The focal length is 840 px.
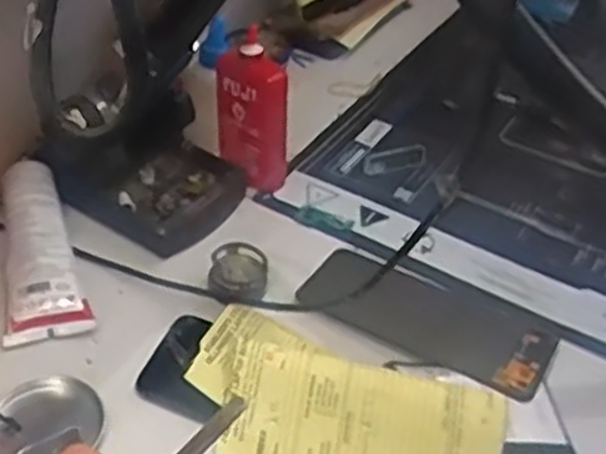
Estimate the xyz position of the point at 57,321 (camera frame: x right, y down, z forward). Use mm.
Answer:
(-152, 59, 510)

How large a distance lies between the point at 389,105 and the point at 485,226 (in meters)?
0.18

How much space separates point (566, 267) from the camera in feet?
1.99

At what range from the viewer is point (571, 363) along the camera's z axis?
539mm

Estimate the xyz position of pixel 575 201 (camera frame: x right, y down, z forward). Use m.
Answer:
(0.204, -0.020, 0.660)

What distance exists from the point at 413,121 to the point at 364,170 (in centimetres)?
10.3

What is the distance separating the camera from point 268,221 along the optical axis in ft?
2.05

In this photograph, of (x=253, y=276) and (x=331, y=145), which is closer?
(x=253, y=276)

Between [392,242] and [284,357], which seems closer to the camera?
[284,357]

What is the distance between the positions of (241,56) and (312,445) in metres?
0.28

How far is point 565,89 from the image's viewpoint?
14.45 inches

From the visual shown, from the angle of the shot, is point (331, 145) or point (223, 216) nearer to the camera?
point (223, 216)

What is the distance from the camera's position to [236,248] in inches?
22.30

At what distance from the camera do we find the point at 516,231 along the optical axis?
0.64 metres

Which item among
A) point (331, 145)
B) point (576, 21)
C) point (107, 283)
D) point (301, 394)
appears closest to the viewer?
point (301, 394)

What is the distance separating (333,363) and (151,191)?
0.21 m

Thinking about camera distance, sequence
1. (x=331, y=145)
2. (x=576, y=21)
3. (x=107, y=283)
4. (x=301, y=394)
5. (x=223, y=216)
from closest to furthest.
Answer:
(x=301, y=394) < (x=107, y=283) < (x=223, y=216) < (x=331, y=145) < (x=576, y=21)

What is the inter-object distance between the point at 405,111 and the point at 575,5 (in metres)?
0.31

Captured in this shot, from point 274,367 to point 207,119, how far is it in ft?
0.85

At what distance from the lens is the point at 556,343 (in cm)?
54.8

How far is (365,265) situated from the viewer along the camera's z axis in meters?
0.60

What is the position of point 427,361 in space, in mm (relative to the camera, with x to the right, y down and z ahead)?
(75, 82, 528)

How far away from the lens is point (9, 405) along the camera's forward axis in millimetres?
460
